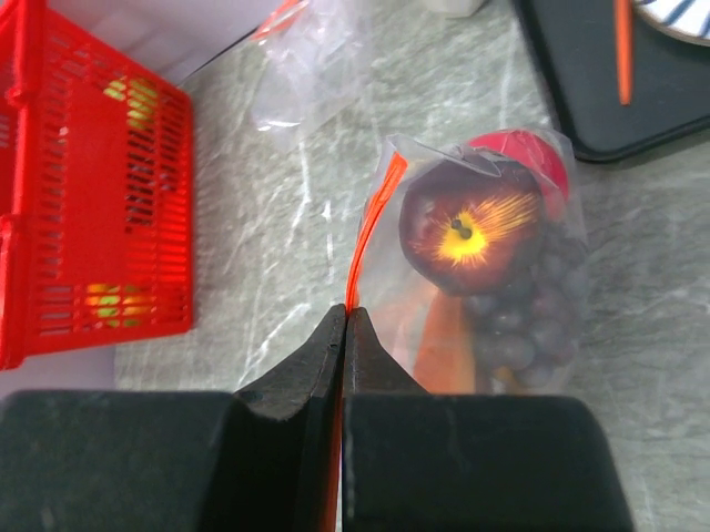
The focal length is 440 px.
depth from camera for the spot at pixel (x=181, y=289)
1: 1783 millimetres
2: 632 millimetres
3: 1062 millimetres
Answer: 2
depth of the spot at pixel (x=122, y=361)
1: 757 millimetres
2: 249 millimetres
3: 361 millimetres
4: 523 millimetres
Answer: 1
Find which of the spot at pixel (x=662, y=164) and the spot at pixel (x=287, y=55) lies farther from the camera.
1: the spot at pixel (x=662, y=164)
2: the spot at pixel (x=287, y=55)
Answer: 2
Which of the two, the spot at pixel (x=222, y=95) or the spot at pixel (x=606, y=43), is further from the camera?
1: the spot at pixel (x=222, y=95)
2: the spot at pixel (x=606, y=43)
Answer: 1
